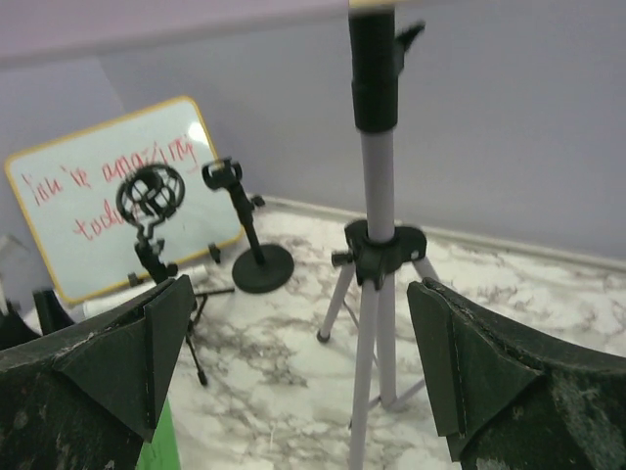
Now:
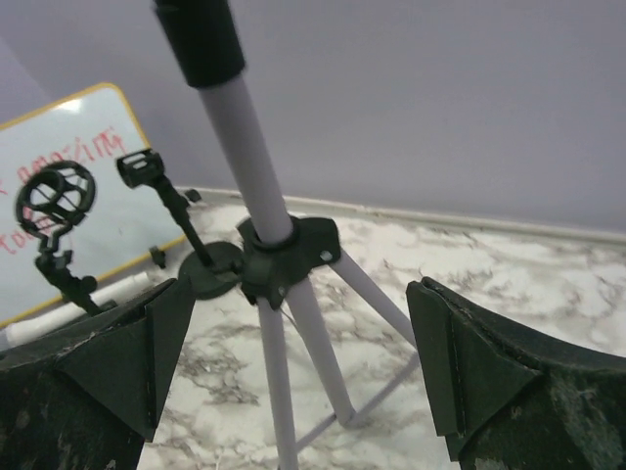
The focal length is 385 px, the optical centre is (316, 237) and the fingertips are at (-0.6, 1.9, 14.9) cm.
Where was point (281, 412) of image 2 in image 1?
[362, 387]
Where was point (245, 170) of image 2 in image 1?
[377, 188]
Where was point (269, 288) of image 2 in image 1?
[378, 274]
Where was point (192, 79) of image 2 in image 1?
[361, 128]
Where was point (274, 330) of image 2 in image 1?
[371, 312]
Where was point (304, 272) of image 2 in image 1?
[397, 266]
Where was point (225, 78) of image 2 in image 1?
[382, 129]
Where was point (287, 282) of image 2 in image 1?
[385, 272]
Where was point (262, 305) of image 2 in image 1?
[366, 288]
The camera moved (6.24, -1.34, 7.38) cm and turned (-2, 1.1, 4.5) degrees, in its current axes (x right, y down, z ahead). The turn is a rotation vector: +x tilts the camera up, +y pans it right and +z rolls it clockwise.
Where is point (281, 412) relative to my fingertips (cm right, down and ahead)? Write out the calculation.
Match in image 1: (362, 387)
Lens distortion: small
Corrected for the turn = (362, 387) rotated by (2, -1.1, -4.5) degrees = (365, 368)
Parallax in x = 365 - 281 = 84 px
Pixels from centre = 365 - 316 = 49 px
Depth = (focal length * move right - pixels from centre * move ahead) / parallax = (385 * 6.24 - 49 * 7.38) / 84 = (2402.4 - 361.62) / 84 = 2040.78 / 84 = 24.3 cm
Right of the camera = (x - centre x) * depth / focal length = (281 - 316) * 24.3 / 385 = -2.2 cm
Down from the camera = (y - centre y) * depth / focal length = (412 - 237) * 24.3 / 385 = 11.0 cm
Offset = (right, down, depth) - fingertips = (-2.2, 11.0, 24.3) - (-0.6, 1.9, 14.9) = (-1.6, 9.1, 9.4) cm
Between the fingers? no
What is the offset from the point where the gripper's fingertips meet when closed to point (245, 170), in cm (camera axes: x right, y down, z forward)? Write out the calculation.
Match in image 1: (377, 188)
Lens distortion: small
Corrected for the turn = (377, 188) rotated by (2, -1.1, -4.5) degrees = (365, 170)
Parallax in x = 365 - 245 = 120 px
Pixels from centre = 365 - 316 = 49 px
Depth = (focal length * move right - pixels from centre * move ahead) / parallax = (385 * 6.24 - 49 * 7.38) / 120 = (2402.4 - 361.62) / 120 = 2040.78 / 120 = 17.0 cm
Right of the camera = (x - centre x) * depth / focal length = (245 - 316) * 17.0 / 385 = -3.1 cm
Down from the camera = (y - centre y) * depth / focal length = (170 - 237) * 17.0 / 385 = -3.0 cm
Offset = (right, down, depth) - fingertips = (-3.1, -3.0, 17.0) - (-0.6, 1.9, 14.9) = (-2.5, -4.9, 2.1) cm
Between the fingers? no
